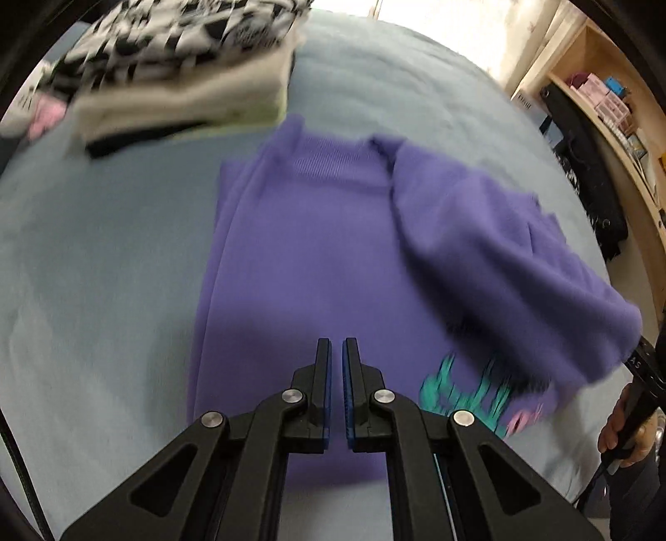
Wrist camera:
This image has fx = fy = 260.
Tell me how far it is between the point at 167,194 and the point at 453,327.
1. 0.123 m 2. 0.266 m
2

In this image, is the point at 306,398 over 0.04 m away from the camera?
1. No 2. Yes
2

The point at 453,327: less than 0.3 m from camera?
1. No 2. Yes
2

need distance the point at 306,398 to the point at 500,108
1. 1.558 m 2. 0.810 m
2

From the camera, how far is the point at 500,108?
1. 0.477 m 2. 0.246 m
1

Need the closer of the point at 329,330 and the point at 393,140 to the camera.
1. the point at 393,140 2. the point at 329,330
2

